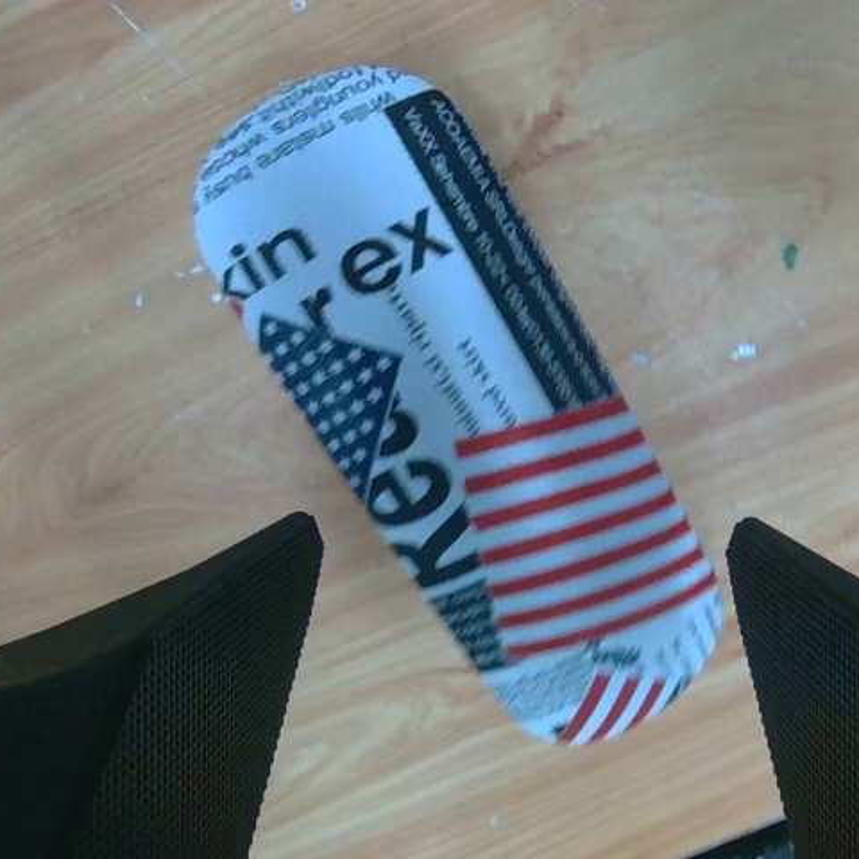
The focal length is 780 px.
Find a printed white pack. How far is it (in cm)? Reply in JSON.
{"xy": [394, 294], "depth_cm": 14.7}
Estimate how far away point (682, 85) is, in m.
0.177
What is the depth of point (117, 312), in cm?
18.2
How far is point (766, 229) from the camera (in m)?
0.186
